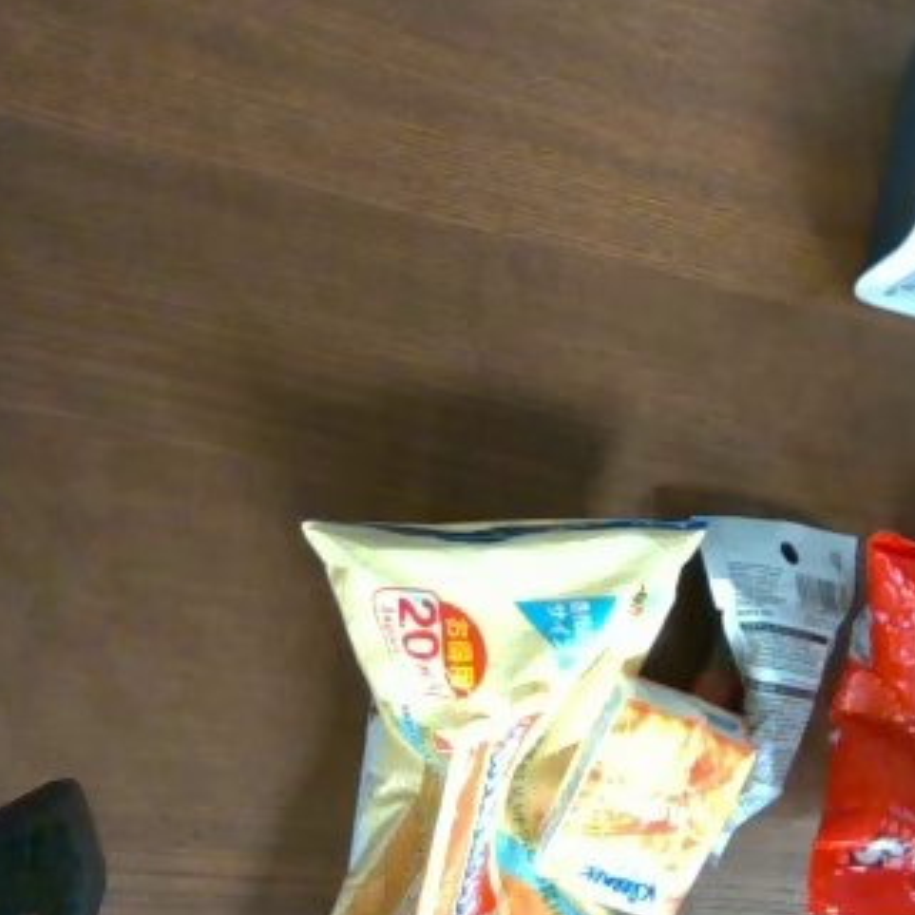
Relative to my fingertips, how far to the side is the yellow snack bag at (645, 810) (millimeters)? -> Around 29 millimeters right.
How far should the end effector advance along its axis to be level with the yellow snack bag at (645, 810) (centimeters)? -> The yellow snack bag at (645, 810): 16.3 centimeters.
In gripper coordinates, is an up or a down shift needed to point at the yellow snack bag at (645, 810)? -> You'd move down.
